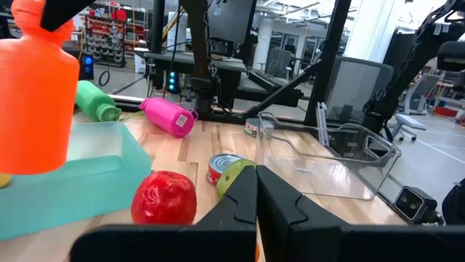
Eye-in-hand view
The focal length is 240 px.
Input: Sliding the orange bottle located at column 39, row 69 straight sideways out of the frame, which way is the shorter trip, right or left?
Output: left
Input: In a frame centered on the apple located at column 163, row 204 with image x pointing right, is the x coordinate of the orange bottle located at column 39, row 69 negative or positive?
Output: negative
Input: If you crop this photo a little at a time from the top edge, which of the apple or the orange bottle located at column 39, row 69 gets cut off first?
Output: the orange bottle
